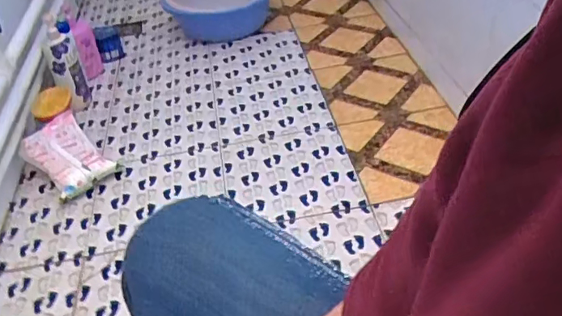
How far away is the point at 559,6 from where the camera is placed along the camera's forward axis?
17.1 cm

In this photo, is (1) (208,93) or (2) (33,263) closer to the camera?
(2) (33,263)

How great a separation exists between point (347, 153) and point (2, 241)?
78.4 centimetres

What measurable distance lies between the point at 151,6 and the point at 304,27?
66.6 cm

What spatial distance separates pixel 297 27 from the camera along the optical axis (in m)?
1.837

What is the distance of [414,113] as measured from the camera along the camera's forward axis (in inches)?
52.45

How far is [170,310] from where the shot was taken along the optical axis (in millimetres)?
418

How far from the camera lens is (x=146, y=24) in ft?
6.406

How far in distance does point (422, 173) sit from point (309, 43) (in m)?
0.709

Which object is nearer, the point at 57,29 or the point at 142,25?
the point at 57,29

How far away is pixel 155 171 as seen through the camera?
1259 millimetres

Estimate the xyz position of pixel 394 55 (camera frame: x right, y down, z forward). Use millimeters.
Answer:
(341, -307, 1558)

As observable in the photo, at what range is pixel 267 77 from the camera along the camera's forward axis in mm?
1565

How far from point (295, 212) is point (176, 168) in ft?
1.106

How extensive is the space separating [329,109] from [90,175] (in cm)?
62.9

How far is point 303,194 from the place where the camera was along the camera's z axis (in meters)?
1.143

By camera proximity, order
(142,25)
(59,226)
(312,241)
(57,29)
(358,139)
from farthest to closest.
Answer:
(142,25), (57,29), (358,139), (59,226), (312,241)

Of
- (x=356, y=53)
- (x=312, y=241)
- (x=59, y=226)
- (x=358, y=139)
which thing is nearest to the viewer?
(x=312, y=241)

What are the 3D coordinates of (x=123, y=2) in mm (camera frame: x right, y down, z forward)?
(-639, -632, 2106)

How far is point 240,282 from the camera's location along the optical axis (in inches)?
16.36

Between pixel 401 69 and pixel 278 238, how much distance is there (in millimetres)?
1165

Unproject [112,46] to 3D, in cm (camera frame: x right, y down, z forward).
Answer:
(-56.2, -37.0, 172.8)

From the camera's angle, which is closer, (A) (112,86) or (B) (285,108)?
(B) (285,108)
